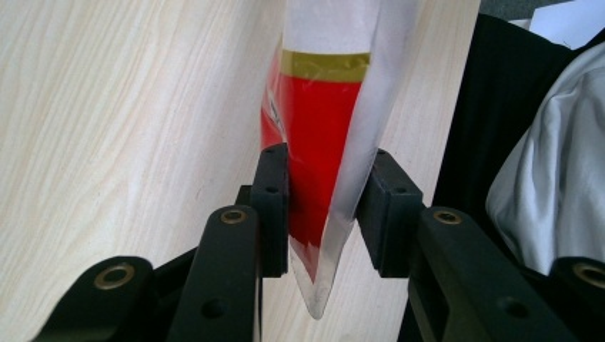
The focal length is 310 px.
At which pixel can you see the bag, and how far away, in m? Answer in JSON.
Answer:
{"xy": [324, 136], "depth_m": 0.082}

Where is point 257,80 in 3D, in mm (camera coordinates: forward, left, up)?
(264, 38, 78)

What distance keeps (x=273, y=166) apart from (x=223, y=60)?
0.665 ft

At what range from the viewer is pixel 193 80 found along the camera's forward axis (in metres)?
0.26

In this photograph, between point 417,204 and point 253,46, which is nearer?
point 417,204

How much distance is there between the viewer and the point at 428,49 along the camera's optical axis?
0.902 ft

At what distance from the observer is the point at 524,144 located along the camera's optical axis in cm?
32.2

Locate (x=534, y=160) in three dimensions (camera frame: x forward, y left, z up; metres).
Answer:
(0.297, -0.224, 0.011)

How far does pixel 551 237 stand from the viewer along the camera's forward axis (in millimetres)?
263

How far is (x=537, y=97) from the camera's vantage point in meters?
0.35

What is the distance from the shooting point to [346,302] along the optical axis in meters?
0.24

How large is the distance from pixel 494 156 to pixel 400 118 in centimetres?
14.6

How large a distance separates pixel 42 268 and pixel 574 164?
43.2cm

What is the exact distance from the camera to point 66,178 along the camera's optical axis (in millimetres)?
244

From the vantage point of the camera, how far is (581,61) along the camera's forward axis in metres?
0.33

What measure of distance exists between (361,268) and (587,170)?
20.0 cm

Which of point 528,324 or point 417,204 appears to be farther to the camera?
point 417,204

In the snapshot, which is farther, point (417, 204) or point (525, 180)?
point (525, 180)
